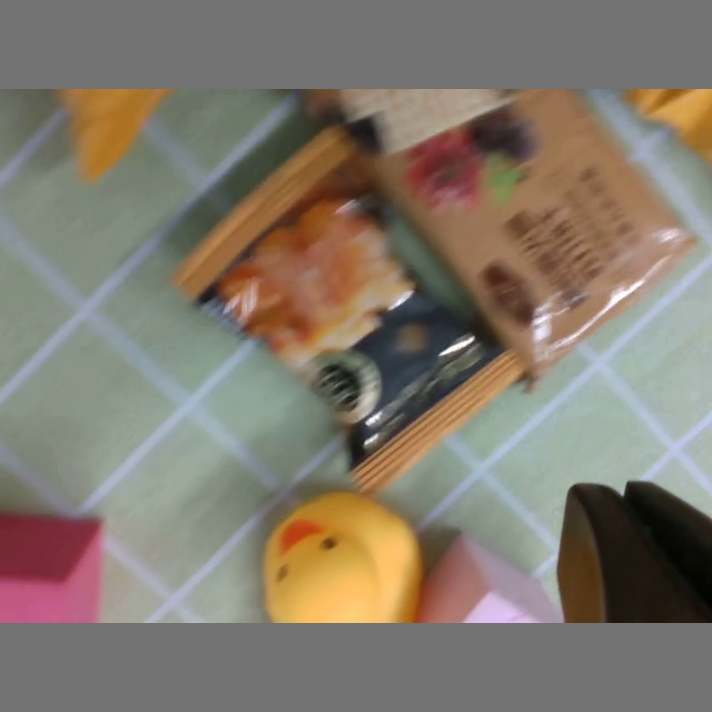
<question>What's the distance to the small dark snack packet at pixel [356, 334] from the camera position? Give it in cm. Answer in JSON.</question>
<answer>{"result_cm": 18.7}</answer>
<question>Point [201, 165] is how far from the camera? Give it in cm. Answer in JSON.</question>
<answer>{"result_cm": 19.6}</answer>
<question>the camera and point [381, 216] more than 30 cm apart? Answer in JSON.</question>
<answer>{"result": false}</answer>
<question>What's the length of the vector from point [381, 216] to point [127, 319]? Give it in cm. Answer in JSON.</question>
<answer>{"result_cm": 8.2}</answer>
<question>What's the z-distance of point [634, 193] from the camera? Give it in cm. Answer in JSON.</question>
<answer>{"result_cm": 18.8}</answer>
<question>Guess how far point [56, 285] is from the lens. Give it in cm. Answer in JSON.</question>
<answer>{"result_cm": 20.0}</answer>
